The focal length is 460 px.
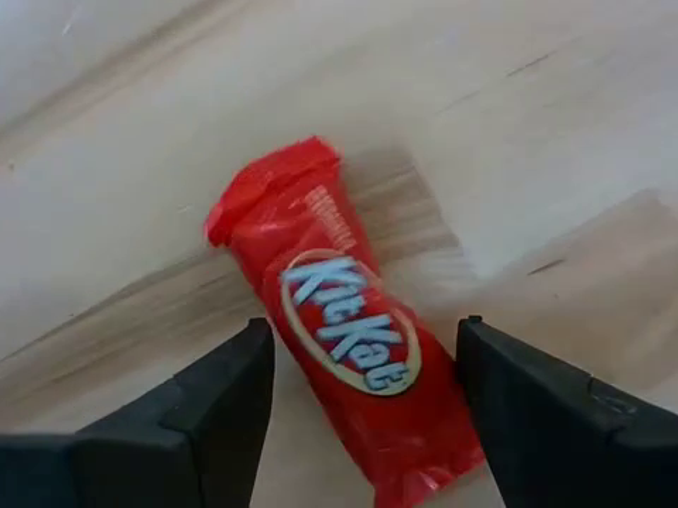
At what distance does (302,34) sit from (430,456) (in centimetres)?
10.7

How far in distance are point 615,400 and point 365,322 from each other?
47mm

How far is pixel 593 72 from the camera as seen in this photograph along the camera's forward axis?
11.5 centimetres

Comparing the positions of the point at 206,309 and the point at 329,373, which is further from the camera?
the point at 206,309

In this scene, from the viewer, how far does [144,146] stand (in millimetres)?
120

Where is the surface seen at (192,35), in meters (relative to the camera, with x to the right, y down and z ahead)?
(-0.039, -0.057, 0.119)

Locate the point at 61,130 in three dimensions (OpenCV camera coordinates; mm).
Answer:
(-75, -34, 121)

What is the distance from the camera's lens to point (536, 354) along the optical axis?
0.09 meters

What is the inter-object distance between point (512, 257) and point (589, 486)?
0.208ft

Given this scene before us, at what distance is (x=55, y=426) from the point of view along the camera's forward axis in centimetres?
12.2

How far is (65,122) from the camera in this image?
121 millimetres

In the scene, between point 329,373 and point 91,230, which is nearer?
point 329,373

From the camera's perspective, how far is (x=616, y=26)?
0.12m

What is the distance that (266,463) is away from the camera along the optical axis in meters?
0.12

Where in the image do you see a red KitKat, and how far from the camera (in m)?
(343,339), 0.099 m

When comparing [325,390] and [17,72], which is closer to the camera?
[325,390]

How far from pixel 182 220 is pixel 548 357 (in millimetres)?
92

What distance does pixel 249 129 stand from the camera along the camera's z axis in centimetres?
11.9
